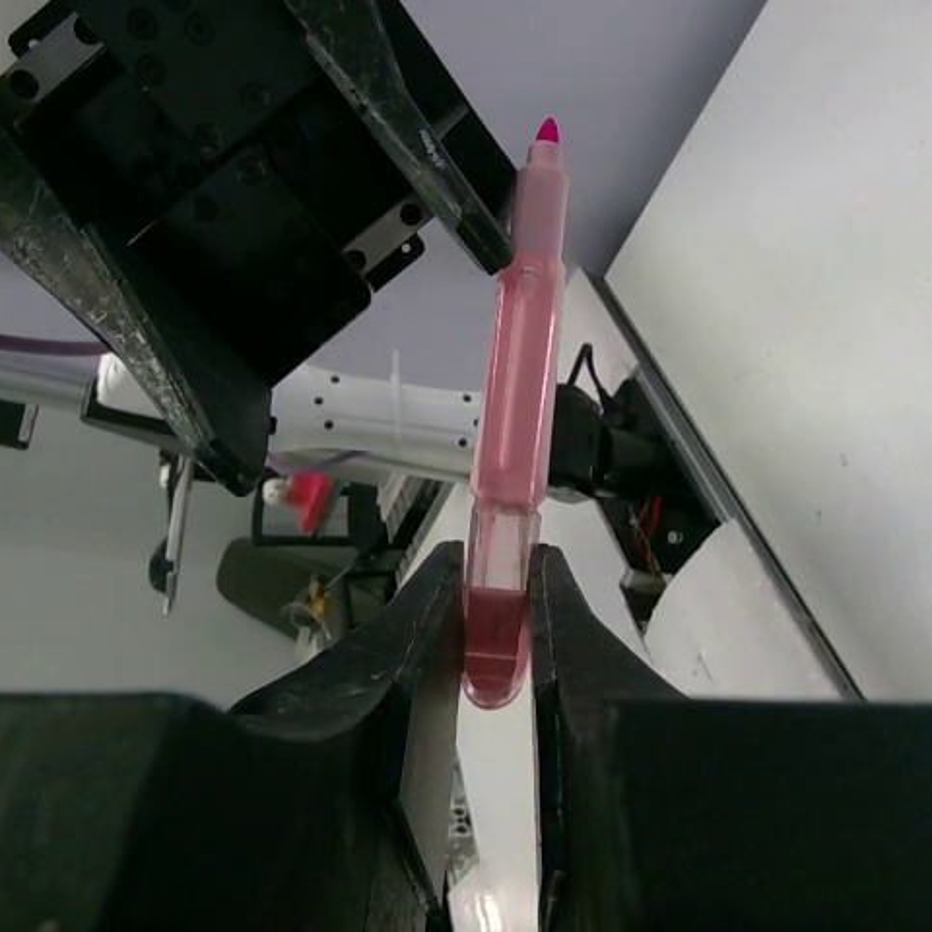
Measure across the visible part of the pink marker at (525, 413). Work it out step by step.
True size ≈ 1.2 cm
Edges: (484, 410), (552, 416)
Size in pixels = √((552 - 484)² + (416 - 410)²) = 68 px
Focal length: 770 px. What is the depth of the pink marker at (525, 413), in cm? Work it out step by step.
Depth = focal length · true size / size in pixels = 770 · 1.2 / 68 = 13.6 cm
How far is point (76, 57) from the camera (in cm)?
17.7
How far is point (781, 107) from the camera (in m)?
0.64
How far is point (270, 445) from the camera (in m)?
0.56
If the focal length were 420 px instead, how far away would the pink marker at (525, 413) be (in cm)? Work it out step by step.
Depth = focal length · true size / size in pixels = 420 · 1.2 / 68 = 7.4 cm
